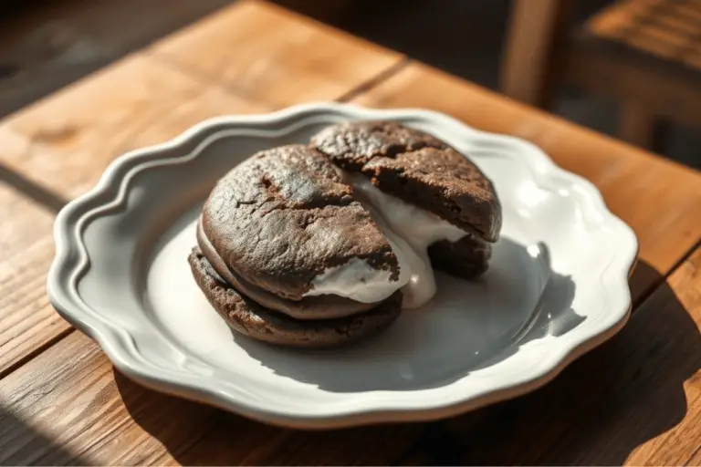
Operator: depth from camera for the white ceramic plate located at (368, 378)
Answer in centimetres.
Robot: Roughly 52.1cm.
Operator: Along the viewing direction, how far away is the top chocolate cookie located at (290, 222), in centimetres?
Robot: Roughly 52.2cm.
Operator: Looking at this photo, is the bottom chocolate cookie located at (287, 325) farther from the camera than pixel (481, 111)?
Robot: No.
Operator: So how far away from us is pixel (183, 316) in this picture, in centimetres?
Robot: Roughly 54.5cm.
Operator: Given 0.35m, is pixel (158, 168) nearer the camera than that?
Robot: No.
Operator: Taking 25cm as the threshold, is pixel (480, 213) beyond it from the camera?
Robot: Yes.
